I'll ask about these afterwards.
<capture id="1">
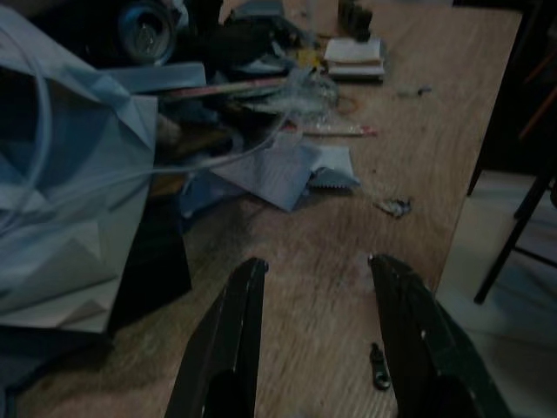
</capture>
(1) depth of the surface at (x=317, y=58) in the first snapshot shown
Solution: 43.2 centimetres.
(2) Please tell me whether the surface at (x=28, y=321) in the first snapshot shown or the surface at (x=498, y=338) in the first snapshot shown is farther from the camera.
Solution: The surface at (x=498, y=338) in the first snapshot shown.
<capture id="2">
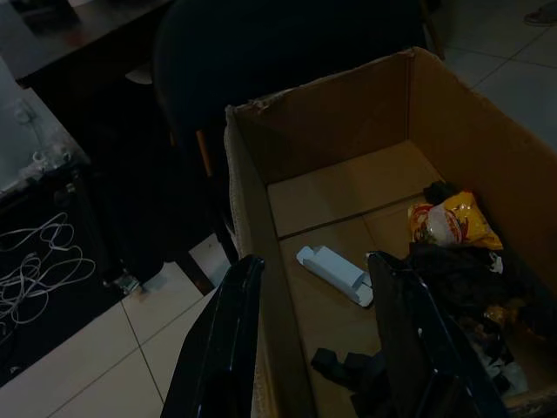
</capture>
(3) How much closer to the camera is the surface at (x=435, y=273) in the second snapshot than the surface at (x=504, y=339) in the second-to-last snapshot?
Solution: 48.2 centimetres.
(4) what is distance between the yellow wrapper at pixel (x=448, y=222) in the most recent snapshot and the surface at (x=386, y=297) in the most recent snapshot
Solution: 38.0 centimetres.
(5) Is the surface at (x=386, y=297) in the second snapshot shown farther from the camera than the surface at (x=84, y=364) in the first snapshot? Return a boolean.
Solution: False
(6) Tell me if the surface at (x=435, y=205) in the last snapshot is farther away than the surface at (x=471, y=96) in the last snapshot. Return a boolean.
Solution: True
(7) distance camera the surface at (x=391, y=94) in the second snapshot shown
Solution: 55.0 centimetres.
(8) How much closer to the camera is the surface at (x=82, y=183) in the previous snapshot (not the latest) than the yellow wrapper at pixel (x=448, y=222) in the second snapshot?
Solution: 23.4 centimetres.
